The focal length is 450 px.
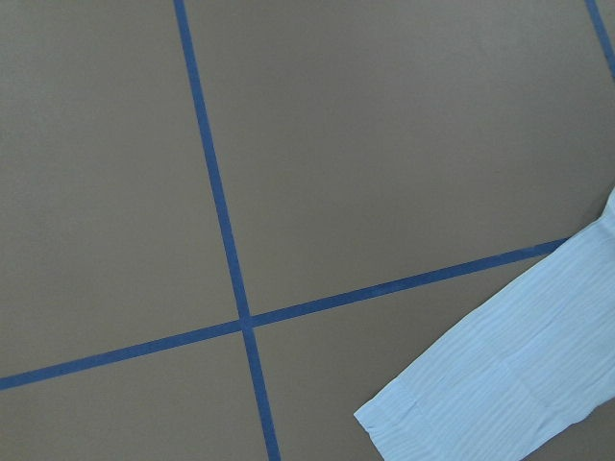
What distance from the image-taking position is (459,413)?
0.381 meters

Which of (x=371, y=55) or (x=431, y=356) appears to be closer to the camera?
(x=431, y=356)

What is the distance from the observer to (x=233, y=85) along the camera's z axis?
427mm

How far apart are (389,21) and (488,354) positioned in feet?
1.073

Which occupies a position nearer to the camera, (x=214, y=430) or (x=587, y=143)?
(x=214, y=430)

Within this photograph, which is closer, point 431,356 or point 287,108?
point 431,356

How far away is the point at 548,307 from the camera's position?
1.298 ft

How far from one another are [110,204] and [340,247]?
0.214 metres

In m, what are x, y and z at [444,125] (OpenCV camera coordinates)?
(0.129, -0.102, 0.422)

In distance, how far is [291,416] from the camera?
38.1cm

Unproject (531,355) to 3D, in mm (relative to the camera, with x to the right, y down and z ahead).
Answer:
(195, 107, 389)

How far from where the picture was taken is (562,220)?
40.9 cm

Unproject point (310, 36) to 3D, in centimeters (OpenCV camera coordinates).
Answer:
(0.3, -19.2, 43.5)

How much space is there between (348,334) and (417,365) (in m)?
0.065

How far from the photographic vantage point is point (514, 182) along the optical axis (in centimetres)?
41.4

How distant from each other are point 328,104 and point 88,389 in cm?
33.3

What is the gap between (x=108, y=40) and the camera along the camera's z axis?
0.433 meters

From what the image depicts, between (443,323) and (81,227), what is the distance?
0.336 m

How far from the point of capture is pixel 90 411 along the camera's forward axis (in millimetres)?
381

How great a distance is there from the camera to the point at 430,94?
427 mm

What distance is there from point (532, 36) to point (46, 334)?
533mm
